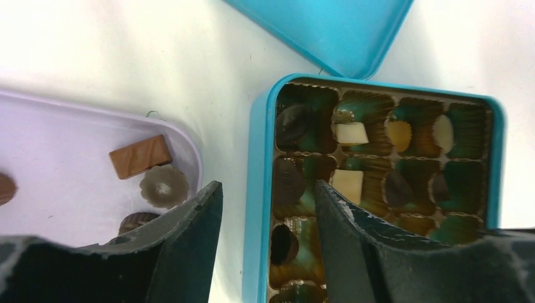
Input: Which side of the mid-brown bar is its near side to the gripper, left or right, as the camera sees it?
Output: right
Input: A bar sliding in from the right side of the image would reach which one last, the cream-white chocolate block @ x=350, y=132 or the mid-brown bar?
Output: the mid-brown bar
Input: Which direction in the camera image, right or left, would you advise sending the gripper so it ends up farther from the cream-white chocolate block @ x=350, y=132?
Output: left
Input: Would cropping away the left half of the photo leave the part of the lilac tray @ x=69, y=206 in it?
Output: no
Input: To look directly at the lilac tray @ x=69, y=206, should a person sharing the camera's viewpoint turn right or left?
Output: left
